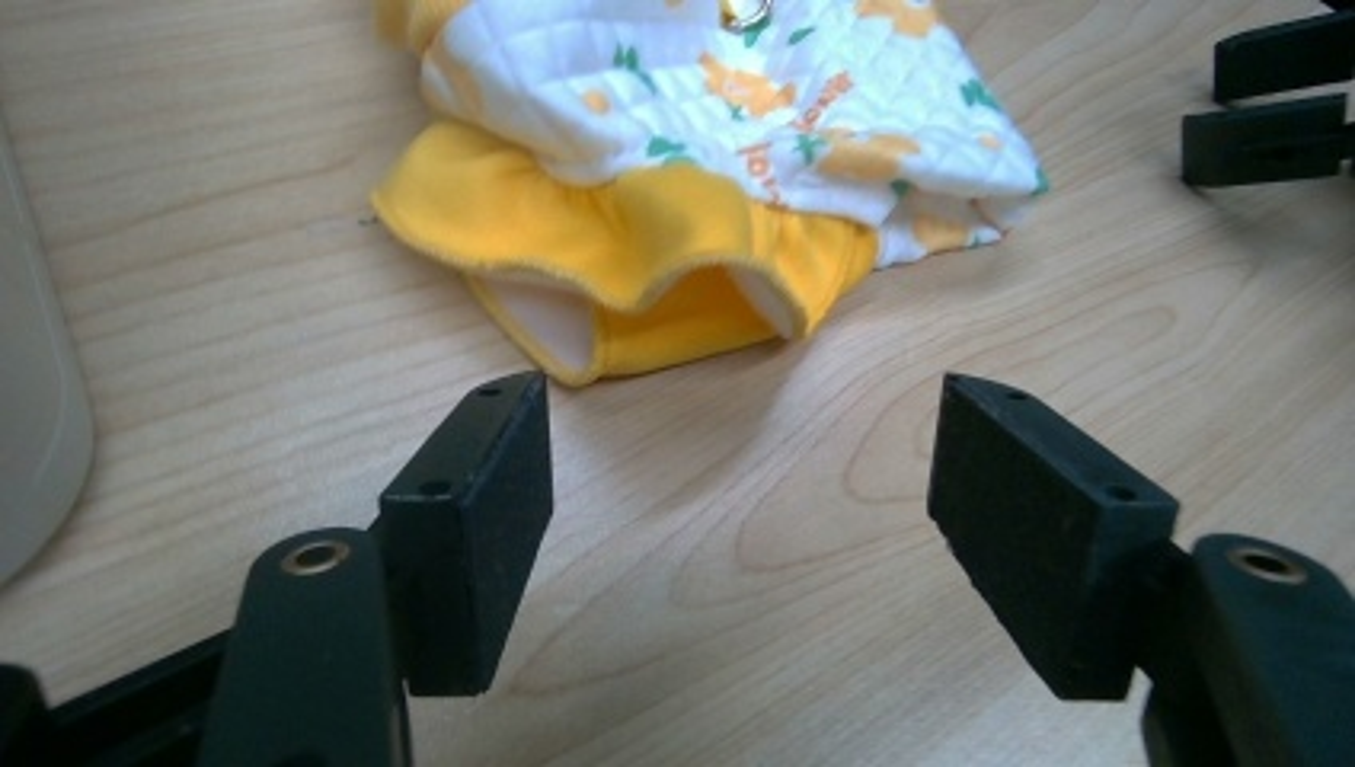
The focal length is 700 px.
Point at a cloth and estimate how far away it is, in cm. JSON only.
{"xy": [666, 177], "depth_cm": 13.0}
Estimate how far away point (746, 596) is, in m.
0.130
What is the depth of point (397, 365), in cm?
14.1
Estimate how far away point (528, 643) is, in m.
0.119
